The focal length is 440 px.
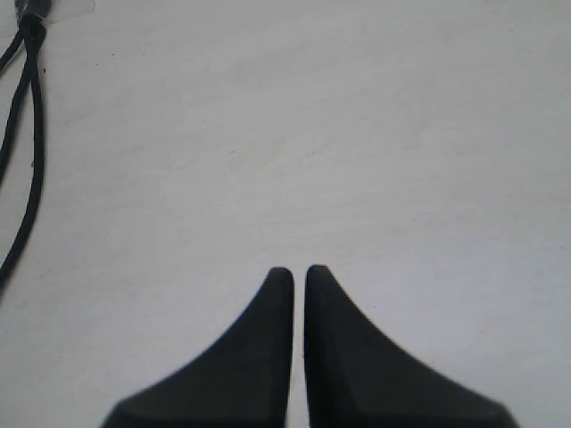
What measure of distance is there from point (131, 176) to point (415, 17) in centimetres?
24.8

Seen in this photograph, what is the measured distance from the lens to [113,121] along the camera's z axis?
1.162 feet

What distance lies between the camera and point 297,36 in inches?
14.03

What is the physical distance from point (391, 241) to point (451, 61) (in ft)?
0.47

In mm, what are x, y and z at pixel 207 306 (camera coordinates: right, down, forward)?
(-48, 67, 273)

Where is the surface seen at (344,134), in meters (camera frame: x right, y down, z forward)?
(0.042, -0.044, 0.308)

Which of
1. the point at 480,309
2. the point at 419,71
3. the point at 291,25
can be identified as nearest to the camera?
the point at 480,309

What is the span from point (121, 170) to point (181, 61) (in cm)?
10.7

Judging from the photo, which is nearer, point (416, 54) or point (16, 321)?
point (16, 321)

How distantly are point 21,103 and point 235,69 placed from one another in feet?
0.62

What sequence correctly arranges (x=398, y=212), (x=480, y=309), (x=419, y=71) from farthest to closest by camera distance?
1. (x=419, y=71)
2. (x=398, y=212)
3. (x=480, y=309)

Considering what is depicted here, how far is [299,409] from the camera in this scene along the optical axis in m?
0.24

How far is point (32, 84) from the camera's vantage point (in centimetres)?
38.4

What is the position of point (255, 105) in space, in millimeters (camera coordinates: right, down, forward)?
(-22, -70, 334)

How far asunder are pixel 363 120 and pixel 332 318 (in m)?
0.24

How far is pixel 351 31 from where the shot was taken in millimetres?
347

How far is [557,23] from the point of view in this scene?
31.4cm

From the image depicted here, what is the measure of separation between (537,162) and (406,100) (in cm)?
9.2

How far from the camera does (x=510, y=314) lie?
0.782 feet

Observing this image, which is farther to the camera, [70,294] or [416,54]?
[416,54]

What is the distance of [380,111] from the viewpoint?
31.0cm

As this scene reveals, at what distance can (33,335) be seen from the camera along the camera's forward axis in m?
0.29

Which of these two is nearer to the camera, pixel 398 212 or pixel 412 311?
pixel 412 311
